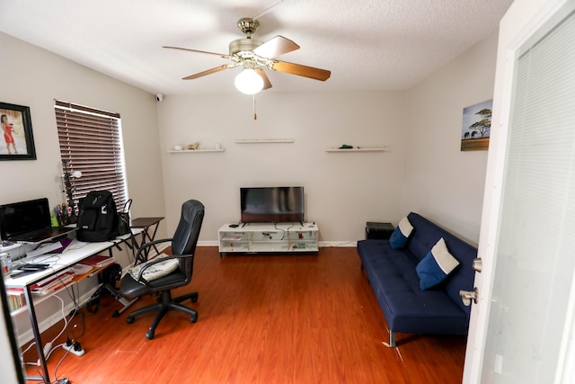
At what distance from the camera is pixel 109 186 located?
117 inches

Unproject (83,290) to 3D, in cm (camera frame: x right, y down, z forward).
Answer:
(-214, 102, 249)

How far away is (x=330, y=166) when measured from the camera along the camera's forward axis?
387 cm

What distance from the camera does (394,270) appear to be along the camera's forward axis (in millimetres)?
2379

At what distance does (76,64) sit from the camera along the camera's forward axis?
2475mm

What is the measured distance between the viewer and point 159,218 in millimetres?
3148

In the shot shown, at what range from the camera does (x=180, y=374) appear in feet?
5.60

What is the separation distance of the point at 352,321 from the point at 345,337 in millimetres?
230

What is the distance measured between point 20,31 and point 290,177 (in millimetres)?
3139

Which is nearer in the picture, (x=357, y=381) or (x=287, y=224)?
(x=357, y=381)

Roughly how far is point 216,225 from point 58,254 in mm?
2216

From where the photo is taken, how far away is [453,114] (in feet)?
8.28

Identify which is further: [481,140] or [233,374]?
[481,140]

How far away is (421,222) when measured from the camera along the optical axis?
2762 millimetres

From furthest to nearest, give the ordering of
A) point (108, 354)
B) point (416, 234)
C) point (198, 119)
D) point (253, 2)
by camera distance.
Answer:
point (198, 119) > point (416, 234) > point (108, 354) > point (253, 2)

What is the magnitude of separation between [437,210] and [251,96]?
309cm

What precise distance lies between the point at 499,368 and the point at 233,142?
3.71 metres

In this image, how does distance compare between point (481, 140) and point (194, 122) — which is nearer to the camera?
point (481, 140)

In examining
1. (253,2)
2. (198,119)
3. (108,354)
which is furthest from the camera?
(198,119)

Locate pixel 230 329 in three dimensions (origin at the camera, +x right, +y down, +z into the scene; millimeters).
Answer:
(-513, 1235, 2137)

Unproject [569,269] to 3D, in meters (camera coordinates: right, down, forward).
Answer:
(0.73, 0.20, 0.61)

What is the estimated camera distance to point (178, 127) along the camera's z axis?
3.88 metres

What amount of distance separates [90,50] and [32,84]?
56 centimetres
